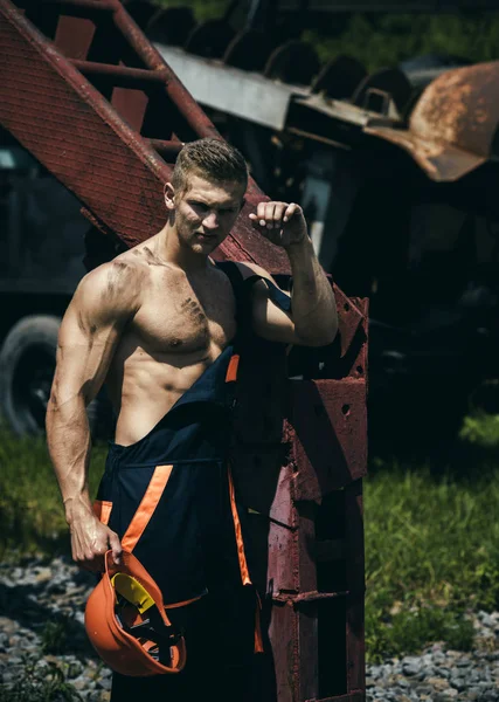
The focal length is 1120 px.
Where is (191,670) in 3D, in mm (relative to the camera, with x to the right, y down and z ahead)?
(-173, 946, 3301)

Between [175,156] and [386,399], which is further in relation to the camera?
[386,399]

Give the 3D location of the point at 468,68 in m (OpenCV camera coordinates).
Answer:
(1.47, -1.90, 7.51)

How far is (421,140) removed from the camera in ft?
24.0

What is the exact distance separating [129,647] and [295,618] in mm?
653

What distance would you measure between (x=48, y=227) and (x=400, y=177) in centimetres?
312

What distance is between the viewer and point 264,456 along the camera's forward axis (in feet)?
11.5

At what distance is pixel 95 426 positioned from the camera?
28.2 ft

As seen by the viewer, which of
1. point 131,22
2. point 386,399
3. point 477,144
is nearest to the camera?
point 131,22

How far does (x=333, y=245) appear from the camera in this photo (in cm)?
801

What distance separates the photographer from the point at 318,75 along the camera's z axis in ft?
26.0

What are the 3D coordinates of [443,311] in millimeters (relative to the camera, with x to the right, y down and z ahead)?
(1385, -280, 7965)

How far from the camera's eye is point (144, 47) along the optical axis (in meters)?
4.29

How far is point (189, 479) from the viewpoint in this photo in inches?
128

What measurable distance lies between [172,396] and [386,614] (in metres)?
2.69

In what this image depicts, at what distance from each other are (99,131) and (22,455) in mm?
4561

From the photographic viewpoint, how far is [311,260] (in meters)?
3.30

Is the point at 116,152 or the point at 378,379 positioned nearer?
the point at 116,152

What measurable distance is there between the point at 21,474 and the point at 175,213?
15.4 feet

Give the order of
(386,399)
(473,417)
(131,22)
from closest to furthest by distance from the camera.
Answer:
(131,22), (386,399), (473,417)

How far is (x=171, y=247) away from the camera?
331 cm

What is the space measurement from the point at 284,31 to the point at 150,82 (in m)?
6.63

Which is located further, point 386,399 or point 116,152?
point 386,399
